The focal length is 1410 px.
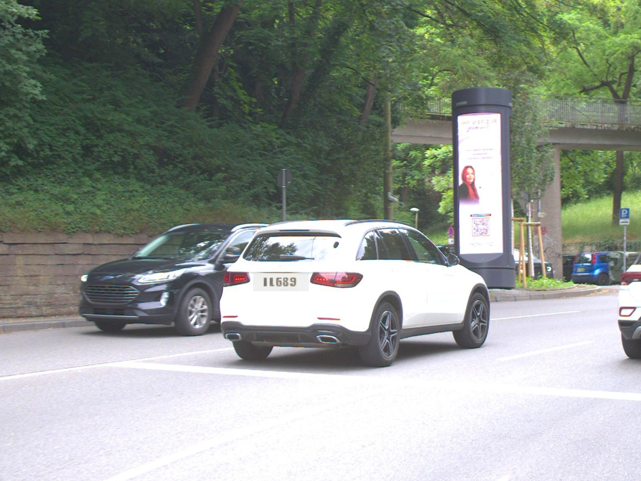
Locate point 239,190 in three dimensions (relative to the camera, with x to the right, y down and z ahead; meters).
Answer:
(-1.78, -1.08, 30.96)

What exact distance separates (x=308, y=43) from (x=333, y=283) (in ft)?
74.0

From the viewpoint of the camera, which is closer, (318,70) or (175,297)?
(175,297)

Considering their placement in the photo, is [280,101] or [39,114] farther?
[280,101]

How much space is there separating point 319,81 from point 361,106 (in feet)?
6.13

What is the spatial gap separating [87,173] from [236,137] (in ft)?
14.9

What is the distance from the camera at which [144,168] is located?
94.7 ft

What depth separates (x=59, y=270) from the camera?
25879mm

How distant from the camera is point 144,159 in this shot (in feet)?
94.5

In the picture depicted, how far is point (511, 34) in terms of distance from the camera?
34.7 meters

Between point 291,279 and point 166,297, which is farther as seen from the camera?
point 166,297

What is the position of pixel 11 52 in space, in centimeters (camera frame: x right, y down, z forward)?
(-562, -339, 2571)

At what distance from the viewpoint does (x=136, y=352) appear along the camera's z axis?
17.3m

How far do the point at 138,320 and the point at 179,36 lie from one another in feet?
55.1

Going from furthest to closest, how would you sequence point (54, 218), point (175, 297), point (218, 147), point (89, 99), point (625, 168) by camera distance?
point (625, 168), point (218, 147), point (89, 99), point (54, 218), point (175, 297)

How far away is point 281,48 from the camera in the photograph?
1413 inches

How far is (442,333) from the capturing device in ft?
56.1

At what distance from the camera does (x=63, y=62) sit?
29712 millimetres

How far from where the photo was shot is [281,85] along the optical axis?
3606 cm

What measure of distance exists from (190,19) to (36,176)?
13180 millimetres

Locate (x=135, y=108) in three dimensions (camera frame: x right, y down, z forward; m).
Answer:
(-3.79, -2.68, 28.89)

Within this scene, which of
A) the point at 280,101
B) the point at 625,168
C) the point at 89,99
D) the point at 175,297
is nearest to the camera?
the point at 175,297

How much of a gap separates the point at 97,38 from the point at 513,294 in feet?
35.3
